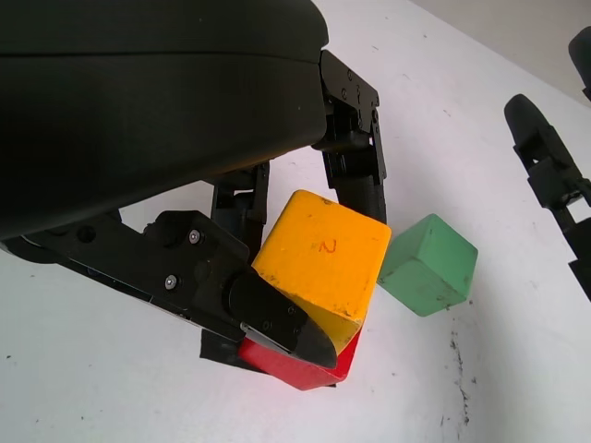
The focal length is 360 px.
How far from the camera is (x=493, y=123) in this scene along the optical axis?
429 mm

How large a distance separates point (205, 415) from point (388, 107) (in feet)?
1.013

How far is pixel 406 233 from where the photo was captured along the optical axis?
28.1cm

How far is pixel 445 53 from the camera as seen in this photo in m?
0.447

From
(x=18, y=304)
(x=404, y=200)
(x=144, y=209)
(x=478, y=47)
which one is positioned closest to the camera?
(x=18, y=304)

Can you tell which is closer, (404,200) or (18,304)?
(18,304)

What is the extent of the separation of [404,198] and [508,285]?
12.9cm

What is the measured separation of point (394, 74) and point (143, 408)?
37.5 cm

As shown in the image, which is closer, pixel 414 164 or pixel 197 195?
pixel 197 195

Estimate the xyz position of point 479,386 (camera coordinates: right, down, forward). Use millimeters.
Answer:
(143, 130, 278)

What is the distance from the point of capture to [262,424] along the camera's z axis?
0.205 metres

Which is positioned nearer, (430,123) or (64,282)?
(64,282)

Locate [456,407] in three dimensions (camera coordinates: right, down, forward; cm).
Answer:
(11.8, 13.9, 26.2)

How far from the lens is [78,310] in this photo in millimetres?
189

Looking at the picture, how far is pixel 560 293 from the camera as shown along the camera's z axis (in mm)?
359

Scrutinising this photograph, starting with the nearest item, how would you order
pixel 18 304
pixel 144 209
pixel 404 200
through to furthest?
pixel 18 304, pixel 144 209, pixel 404 200

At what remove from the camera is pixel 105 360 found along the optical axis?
18.6cm

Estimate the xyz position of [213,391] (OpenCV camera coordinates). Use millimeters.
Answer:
(-45, 97, 200)

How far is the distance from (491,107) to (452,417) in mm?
360

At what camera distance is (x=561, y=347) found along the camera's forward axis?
33.1 centimetres

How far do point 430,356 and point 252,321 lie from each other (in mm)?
222

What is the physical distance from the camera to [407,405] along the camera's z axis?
24.6 cm

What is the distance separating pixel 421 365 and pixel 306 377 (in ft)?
0.357
